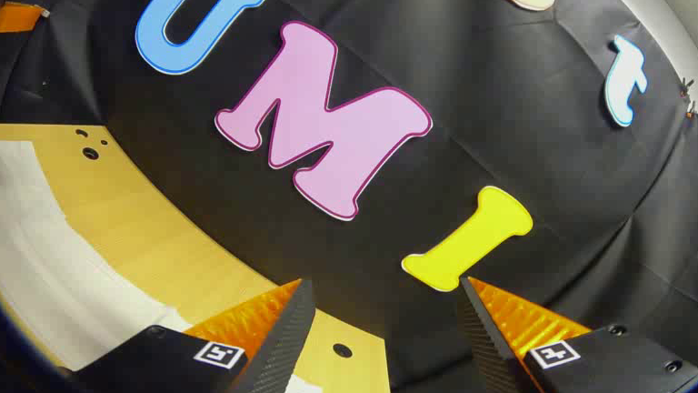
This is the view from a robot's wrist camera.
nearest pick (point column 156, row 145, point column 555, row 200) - Point column 555, row 200.
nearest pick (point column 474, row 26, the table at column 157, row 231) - Point column 474, row 26.
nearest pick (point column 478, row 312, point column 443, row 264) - Point column 478, row 312.
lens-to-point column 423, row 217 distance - 602 millimeters.
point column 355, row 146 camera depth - 564 millimeters.
